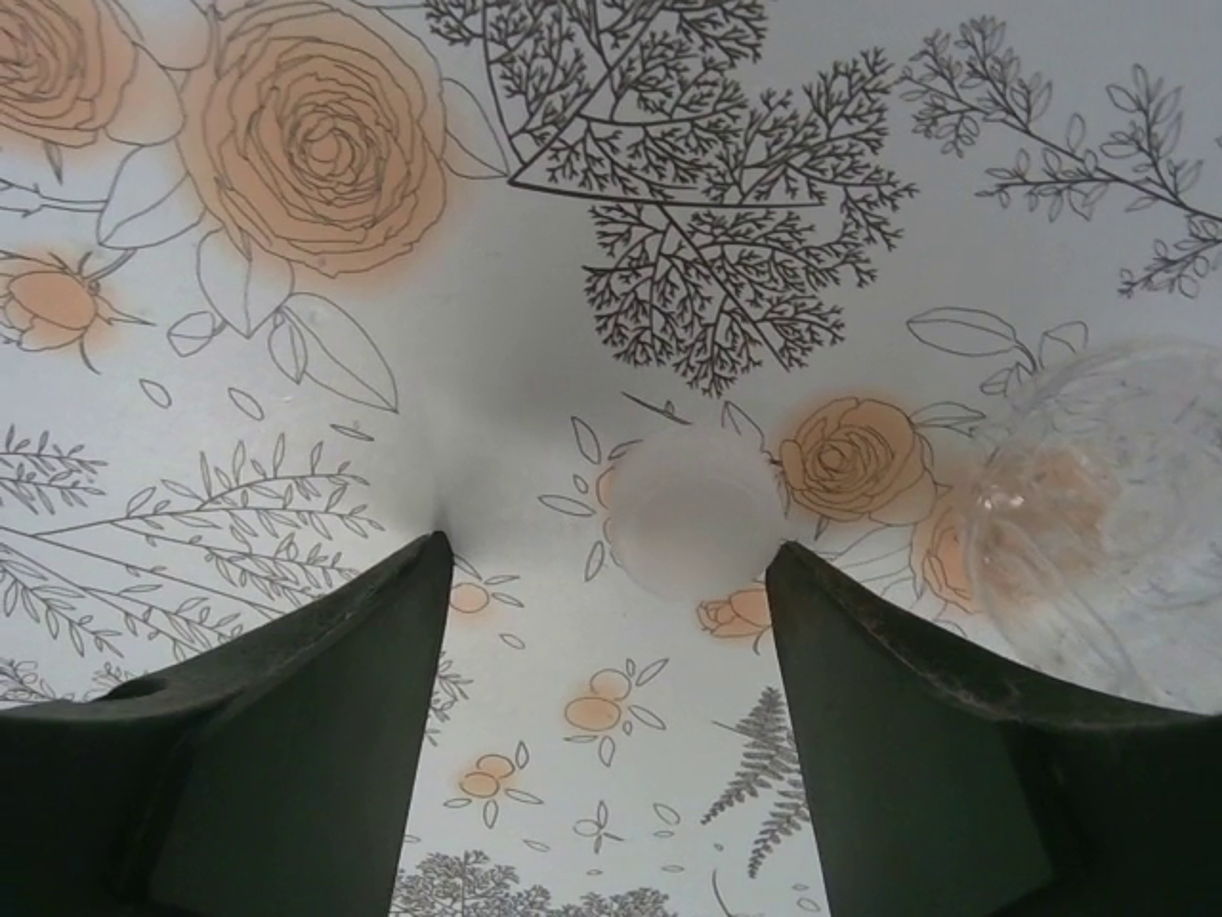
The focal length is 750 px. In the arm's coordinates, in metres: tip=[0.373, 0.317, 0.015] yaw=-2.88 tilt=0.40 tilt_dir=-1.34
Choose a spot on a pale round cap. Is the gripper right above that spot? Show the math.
Pale round cap: pixel (686, 518)
Spot straight below the gripper: (606, 545)
Error right in the picture ≈ 0.015 m
Error up in the picture ≈ 0.006 m
Picture right, in the arm's axes = (cos(yaw), sin(yaw)) = (cos(-2.88), sin(-2.88)) = (-0.966, -0.259)
Picture up, in the arm's axes = (-sin(yaw), cos(yaw)) = (0.259, -0.966)
Move = error right · picture right + error up · picture up = 0.015 · (-0.966, -0.259) + 0.006 · (0.259, -0.966) = (-0.013, -0.010) m
Target = tip + move = (0.373, 0.317) + (-0.013, -0.010) = (0.360, 0.307) m
Length of the move = √((-0.013)² + (-0.010)²) = 0.016 m
Lined up (within 0.02 m)? 0.016 < 0.02, so yes
